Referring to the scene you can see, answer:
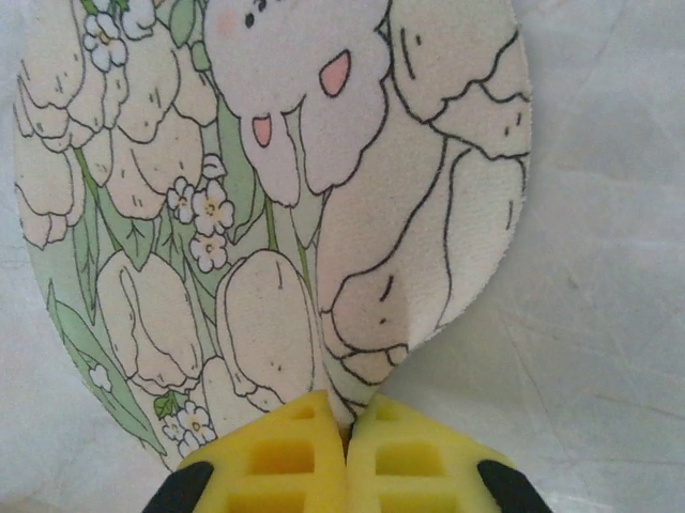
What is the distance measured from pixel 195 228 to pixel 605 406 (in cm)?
10.5

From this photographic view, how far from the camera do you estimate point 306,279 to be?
0.095m

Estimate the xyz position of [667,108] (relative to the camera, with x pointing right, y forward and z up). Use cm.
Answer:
(5.5, 6.9, 2.5)

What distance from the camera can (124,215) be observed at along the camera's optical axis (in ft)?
0.419

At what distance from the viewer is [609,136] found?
0.241ft

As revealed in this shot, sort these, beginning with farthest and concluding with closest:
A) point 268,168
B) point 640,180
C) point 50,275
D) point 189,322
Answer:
1. point 50,275
2. point 189,322
3. point 268,168
4. point 640,180

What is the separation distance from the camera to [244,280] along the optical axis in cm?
10.8

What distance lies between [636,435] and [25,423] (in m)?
0.233

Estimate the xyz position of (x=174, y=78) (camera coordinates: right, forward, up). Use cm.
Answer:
(-4.1, 10.4, 4.5)

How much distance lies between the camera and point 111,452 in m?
0.165

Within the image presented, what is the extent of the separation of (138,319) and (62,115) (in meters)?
0.068

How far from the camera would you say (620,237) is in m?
0.076

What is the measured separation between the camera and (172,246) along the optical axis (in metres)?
0.121

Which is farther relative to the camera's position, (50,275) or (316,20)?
(50,275)

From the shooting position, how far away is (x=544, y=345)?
0.278ft

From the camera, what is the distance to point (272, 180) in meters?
0.093

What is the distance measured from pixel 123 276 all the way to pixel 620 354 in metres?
0.135

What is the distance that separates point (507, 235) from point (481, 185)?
0.011 m

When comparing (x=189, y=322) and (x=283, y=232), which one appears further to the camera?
(x=189, y=322)

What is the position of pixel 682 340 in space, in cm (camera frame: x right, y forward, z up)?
(6.2, 7.5, -1.5)

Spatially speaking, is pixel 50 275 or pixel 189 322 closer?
pixel 189 322

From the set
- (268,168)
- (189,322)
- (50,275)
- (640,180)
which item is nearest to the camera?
(640,180)
